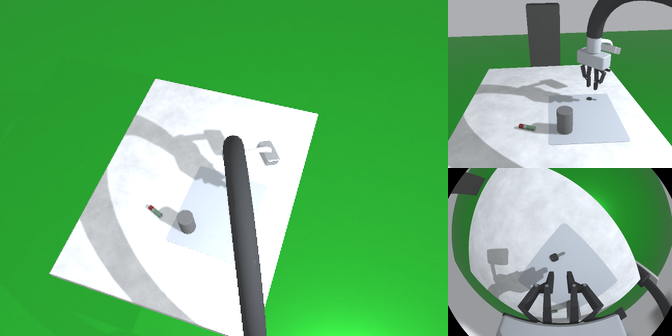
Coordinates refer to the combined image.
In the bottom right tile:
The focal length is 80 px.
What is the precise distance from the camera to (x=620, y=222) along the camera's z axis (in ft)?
2.626

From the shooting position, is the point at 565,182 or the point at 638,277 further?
the point at 638,277

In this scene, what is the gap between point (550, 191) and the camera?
12.8 centimetres

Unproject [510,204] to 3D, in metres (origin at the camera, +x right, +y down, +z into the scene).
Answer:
(-0.120, -0.116, 0.134)

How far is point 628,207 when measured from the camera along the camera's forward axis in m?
0.698

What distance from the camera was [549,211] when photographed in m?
0.144

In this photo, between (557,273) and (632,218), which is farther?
(632,218)

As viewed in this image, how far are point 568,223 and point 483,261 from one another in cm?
33.6

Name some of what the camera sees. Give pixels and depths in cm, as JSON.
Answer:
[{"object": "key", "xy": [556, 256], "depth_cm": 17.5}, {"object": "battery", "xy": [554, 311], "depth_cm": 25.8}]

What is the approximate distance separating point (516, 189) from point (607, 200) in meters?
1.062

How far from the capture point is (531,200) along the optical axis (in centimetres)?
13.4

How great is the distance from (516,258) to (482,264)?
0.205 metres

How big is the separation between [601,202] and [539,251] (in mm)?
1005

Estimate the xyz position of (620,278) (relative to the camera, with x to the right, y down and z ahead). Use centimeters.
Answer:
(21.8, 9.5, 20.7)

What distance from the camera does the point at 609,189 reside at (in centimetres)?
64.4

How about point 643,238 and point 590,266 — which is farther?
point 643,238

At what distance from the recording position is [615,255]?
0.578 feet

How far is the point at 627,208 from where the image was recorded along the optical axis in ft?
2.323
